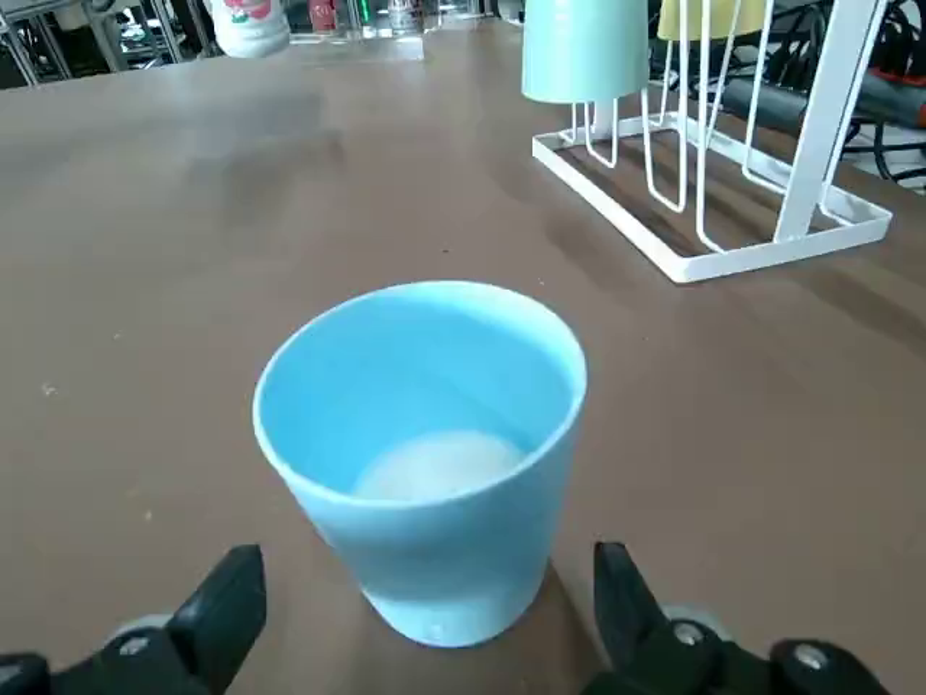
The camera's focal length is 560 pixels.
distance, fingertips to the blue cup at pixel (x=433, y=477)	21 mm.
